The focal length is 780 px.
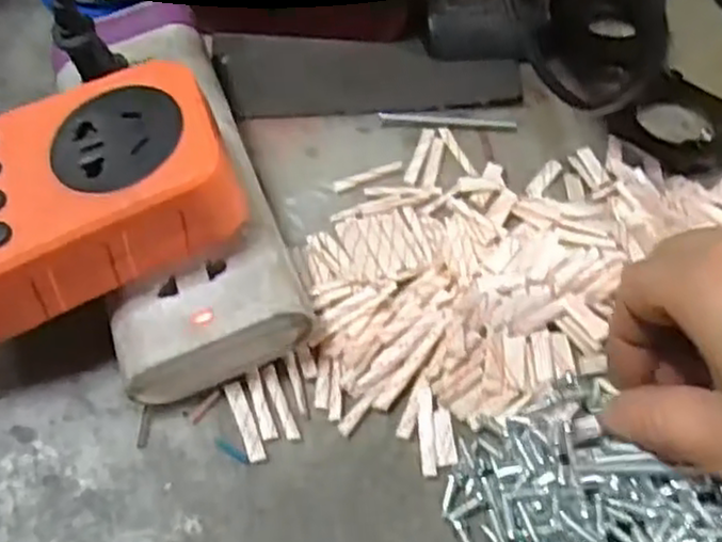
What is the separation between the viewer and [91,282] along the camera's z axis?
9.74 inches

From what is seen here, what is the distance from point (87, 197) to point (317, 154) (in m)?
0.119

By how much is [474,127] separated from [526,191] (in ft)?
0.140

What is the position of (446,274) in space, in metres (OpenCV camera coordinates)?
(0.032, 0.001, 0.289)

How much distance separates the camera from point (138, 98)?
0.841 feet

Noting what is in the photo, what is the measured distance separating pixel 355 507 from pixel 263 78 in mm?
205

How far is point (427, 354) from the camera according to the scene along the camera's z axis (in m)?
0.271

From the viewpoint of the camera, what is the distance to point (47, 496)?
0.247 meters

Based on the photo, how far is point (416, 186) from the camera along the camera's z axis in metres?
0.323

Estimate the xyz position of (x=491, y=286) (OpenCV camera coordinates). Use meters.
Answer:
(0.049, 0.006, 0.289)

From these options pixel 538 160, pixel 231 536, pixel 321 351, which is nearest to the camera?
pixel 231 536

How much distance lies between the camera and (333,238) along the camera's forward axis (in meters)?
0.305

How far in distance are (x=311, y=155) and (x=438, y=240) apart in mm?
71

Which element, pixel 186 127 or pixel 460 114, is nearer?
pixel 186 127

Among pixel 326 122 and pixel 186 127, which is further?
pixel 326 122

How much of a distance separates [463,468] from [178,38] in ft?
0.672

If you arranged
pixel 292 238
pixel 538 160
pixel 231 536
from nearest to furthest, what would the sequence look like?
pixel 231 536
pixel 292 238
pixel 538 160

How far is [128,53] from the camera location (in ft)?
1.043

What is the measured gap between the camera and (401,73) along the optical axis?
0.367 metres

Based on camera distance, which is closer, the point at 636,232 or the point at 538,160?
the point at 636,232

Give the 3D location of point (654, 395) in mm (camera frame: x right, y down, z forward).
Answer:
(88, 37, 228)

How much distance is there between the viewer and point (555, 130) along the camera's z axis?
1.139 feet

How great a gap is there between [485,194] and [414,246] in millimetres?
42
